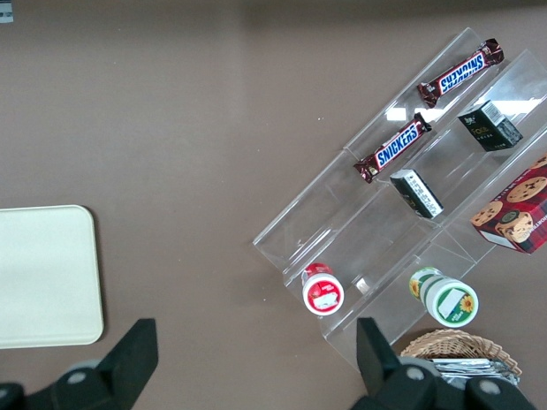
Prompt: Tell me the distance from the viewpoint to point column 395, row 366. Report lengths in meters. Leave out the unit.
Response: 0.105

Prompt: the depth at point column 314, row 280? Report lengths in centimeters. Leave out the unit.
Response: 41.7

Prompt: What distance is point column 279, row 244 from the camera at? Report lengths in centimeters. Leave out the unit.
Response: 62.7

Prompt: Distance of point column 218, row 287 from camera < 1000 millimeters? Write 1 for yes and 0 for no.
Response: 1

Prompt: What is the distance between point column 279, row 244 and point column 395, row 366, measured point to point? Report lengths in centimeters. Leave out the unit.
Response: 52.3

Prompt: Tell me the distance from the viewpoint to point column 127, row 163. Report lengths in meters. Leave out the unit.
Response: 0.619

